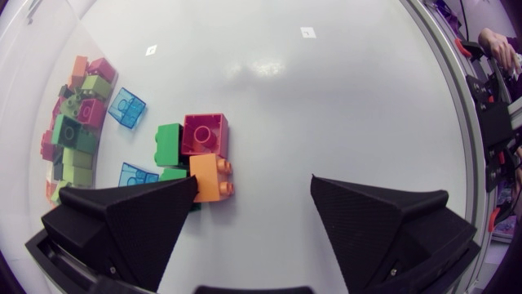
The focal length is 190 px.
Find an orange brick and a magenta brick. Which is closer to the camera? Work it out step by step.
Orange brick: at (210, 167), depth ≈ 11.8 cm
Magenta brick: at (95, 104), depth ≈ 15.5 cm
Depths: 11.8 < 15.5
Closer to the camera: orange brick
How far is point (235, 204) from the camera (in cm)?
13.9
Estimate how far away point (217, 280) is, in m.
0.121
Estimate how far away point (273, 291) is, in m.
0.112
